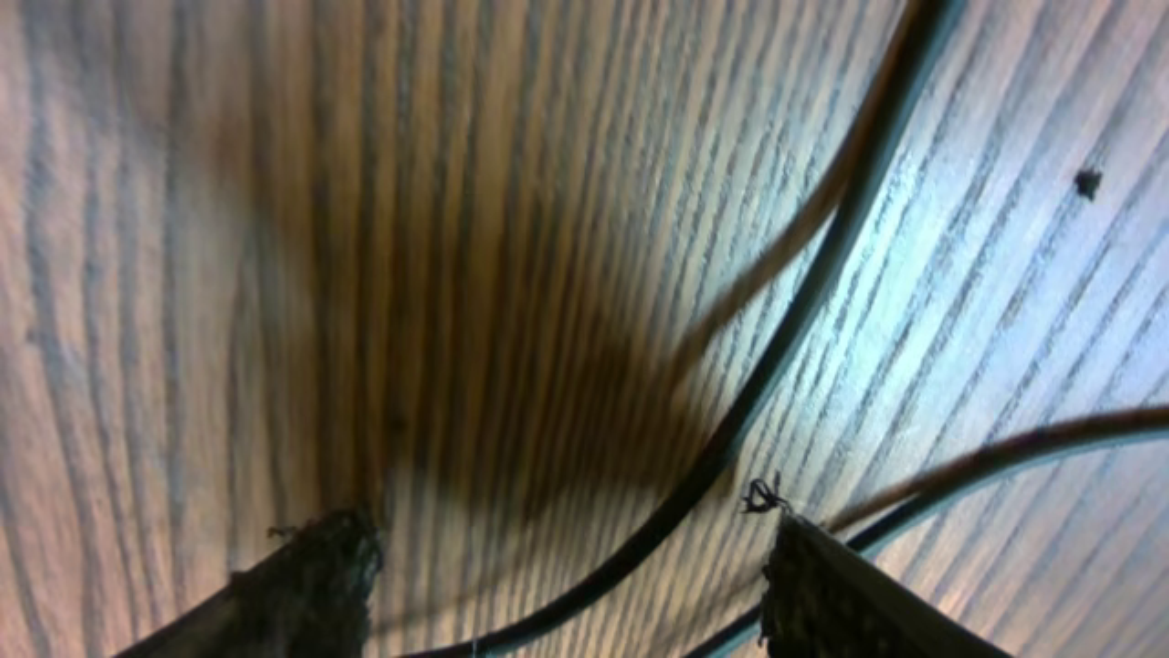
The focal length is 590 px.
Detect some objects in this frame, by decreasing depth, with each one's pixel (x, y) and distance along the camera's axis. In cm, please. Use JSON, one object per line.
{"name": "black cable", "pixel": [1032, 448], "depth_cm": 10.6}
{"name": "small black debris", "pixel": [760, 498], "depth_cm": 10.5}
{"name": "small black debris", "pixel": [1087, 181], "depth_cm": 8.4}
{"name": "black cable", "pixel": [919, 30], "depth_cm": 7.3}

